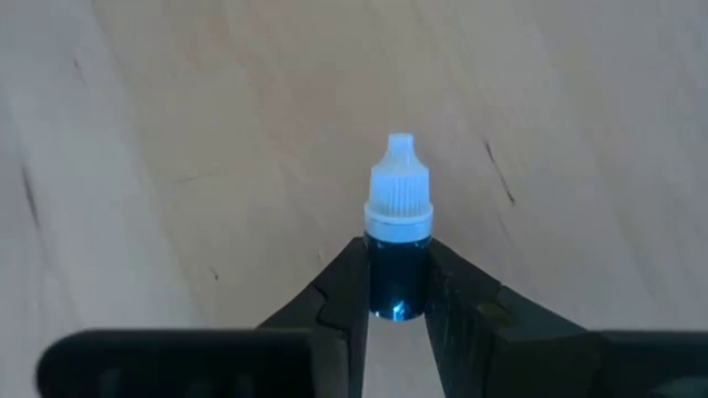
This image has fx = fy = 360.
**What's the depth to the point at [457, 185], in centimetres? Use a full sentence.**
The point at [457, 185] has a depth from the camera of 11.1 cm.

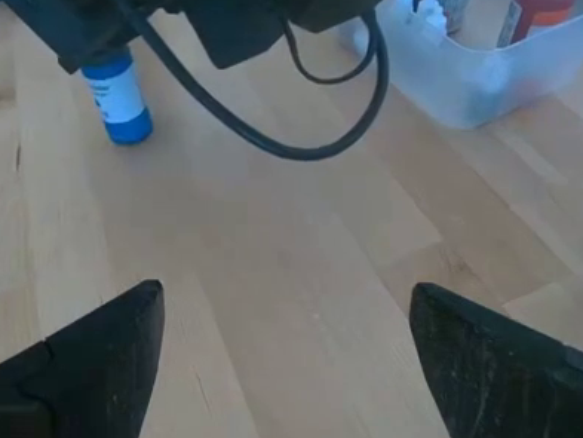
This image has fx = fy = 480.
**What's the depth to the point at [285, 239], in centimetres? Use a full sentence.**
The point at [285, 239] has a depth from the camera of 29.1 cm.

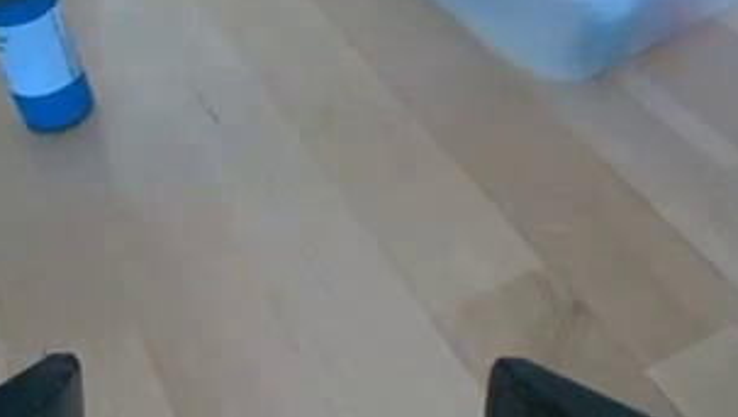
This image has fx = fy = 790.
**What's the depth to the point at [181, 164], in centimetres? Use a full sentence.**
The point at [181, 164] has a depth from the camera of 32.7 cm.

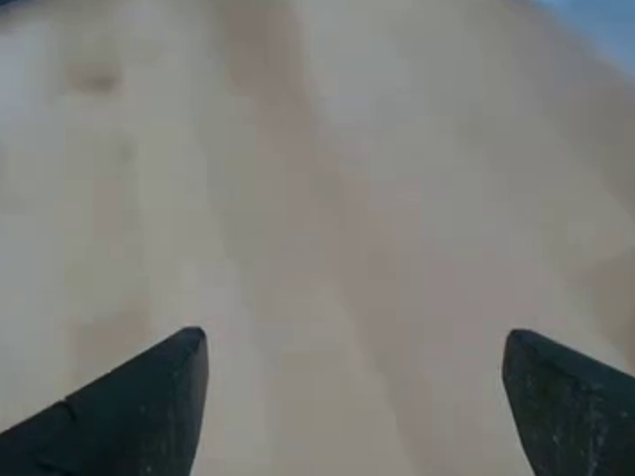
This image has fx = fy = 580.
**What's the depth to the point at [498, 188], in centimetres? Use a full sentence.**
The point at [498, 188] has a depth from the camera of 29.7 cm.

